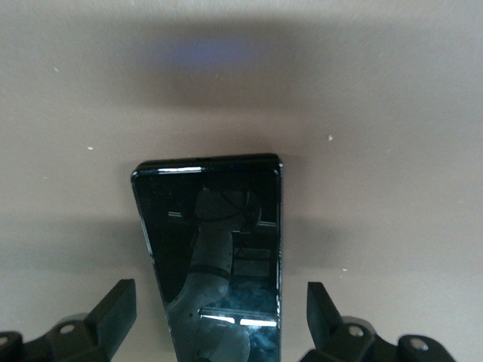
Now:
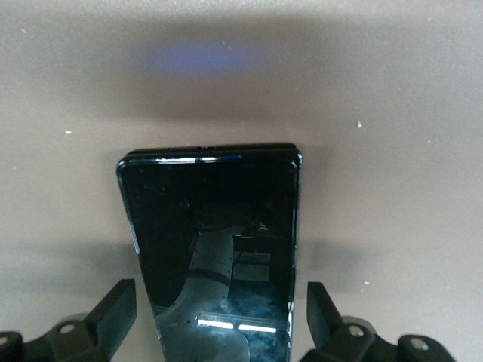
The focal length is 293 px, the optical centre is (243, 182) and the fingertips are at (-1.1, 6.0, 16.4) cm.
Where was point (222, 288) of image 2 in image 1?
[222, 282]
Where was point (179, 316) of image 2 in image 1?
[182, 309]
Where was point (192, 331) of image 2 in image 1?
[194, 324]
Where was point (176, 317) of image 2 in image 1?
[179, 310]
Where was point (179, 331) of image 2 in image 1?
[182, 323]
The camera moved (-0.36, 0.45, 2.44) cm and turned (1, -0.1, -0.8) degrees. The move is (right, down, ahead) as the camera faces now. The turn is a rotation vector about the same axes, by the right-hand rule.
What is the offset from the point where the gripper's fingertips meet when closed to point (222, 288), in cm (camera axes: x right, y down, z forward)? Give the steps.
Same point in image 1: (222, 282)
Lens distortion: small
Without the rotation = (222, 282) rotated by (-1, 0.1, 0.8) degrees = (221, 287)
Disparity in x = 221 - 222 = -1 px, too small to triangulate
Depth ≈ 13.8 cm
Right of the camera = (x - centre x) × depth / focal length = (222 - 243) × 13.8 / 293 = -1.0 cm
Down from the camera = (y - centre y) × depth / focal length = (288 - 182) × 13.8 / 293 = 5.0 cm
Offset = (right, down, depth) - fingertips = (-1.0, 5.0, 13.8) - (-1.1, 6.0, 16.4) = (0.1, -1.0, -2.6) cm
Between the fingers? maybe
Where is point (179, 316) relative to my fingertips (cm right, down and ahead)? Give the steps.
Same point in image 1: (182, 309)
Lens distortion: small
Without the rotation = (182, 309) rotated by (-1, 0.1, 0.8) degrees = (180, 314)
Disparity in y = 314 - 316 = -2 px, too small to triangulate
Depth ≈ 14.8 cm
Right of the camera = (x - centre x) × depth / focal length = (179 - 243) × 14.8 / 293 = -3.2 cm
Down from the camera = (y - centre y) × depth / focal length = (316 - 182) × 14.8 / 293 = 6.8 cm
Offset = (right, down, depth) - fingertips = (-3.2, 6.8, 14.8) - (-1.1, 6.0, 16.4) = (-2.1, 0.8, -1.6) cm
Between the fingers? maybe
